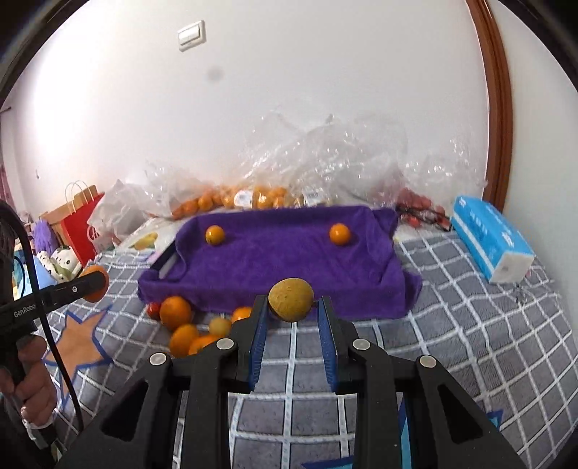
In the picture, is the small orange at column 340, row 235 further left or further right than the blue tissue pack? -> left
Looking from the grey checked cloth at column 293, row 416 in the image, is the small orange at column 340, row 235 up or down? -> up
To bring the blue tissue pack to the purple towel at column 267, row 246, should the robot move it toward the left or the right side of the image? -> left
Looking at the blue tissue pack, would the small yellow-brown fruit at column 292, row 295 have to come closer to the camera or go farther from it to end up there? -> farther
